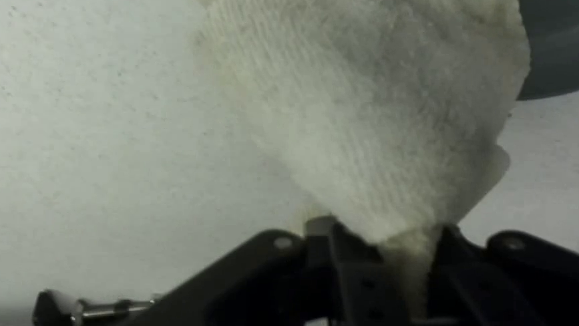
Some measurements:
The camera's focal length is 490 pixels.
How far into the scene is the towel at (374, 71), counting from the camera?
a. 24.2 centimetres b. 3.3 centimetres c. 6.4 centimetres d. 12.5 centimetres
d.
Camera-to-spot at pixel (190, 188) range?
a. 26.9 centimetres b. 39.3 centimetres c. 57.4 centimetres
b.
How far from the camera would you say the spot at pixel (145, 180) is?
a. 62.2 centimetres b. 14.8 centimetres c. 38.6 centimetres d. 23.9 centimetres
c.
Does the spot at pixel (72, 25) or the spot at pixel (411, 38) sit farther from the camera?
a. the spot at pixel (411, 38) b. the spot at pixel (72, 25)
b.
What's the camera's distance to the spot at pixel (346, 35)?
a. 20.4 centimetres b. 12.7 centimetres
b.
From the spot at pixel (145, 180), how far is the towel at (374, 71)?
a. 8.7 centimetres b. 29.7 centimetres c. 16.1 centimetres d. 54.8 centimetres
b.
